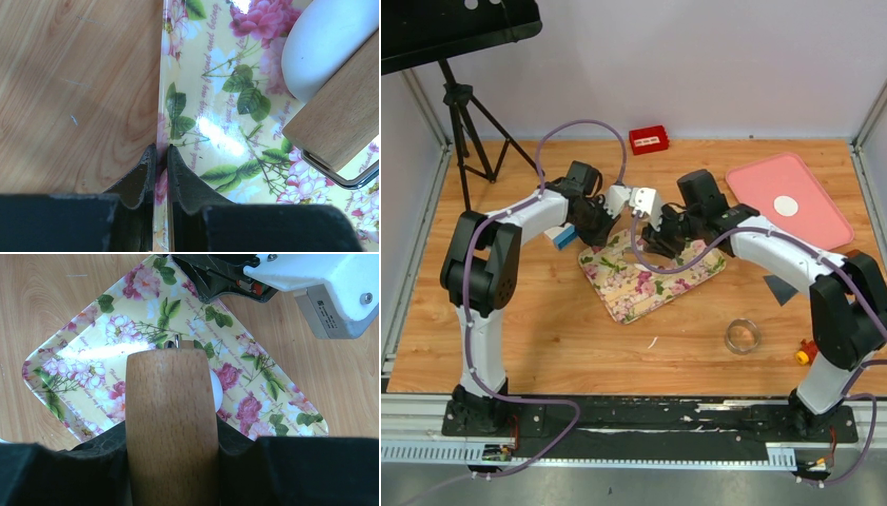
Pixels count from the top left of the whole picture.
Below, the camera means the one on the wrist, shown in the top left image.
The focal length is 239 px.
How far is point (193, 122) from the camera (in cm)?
14.5
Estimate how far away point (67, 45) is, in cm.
13.1
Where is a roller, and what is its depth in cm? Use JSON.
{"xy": [351, 106], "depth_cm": 9.8}
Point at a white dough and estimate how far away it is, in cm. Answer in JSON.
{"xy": [328, 37], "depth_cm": 10.6}
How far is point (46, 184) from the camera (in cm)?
15.9
